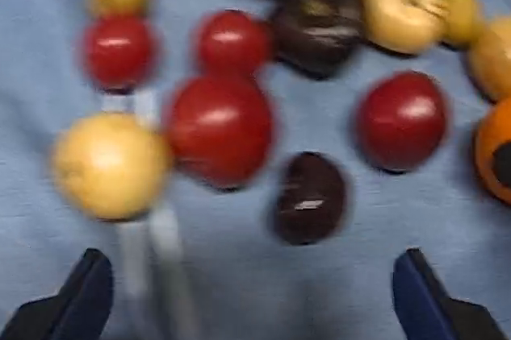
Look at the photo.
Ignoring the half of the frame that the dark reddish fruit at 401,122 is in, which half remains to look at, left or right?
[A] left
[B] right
[A]
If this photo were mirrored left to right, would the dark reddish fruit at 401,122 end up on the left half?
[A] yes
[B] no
[A]
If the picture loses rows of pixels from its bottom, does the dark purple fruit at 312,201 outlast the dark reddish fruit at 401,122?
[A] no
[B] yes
[A]
